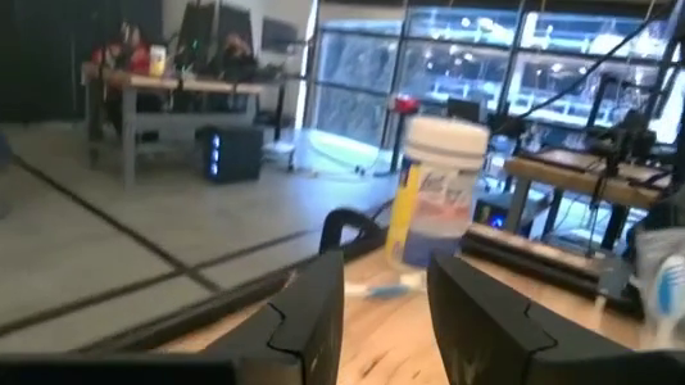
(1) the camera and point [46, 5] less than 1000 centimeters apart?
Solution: yep
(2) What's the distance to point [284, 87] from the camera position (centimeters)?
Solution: 504.5 centimeters
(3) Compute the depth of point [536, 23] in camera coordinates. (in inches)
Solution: 170.4 inches
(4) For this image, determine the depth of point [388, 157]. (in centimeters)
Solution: 537.7 centimeters
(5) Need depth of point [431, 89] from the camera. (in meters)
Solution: 5.052 meters
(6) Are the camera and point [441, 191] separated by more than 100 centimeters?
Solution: nope
